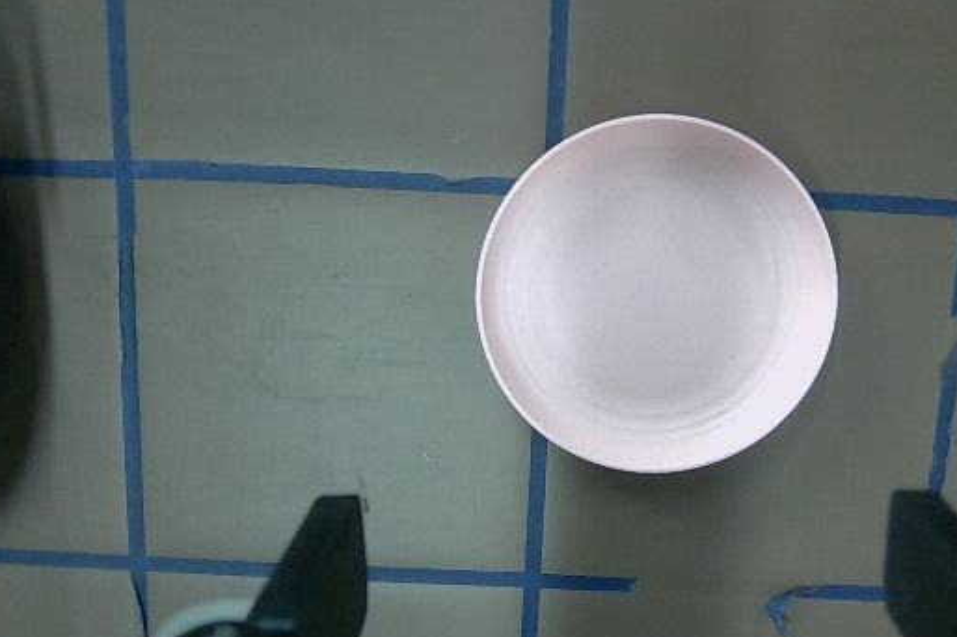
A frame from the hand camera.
<question>how far is the bowl located at (660, 287) off the gripper centerline, left or right? Measure in mm.</question>
<answer>Right by 37 millimeters.</answer>
<question>How far past the fingertips, in the pointing direction, is the bowl located at (660, 287)? Measure in mm.</question>
<answer>343 millimeters.</answer>
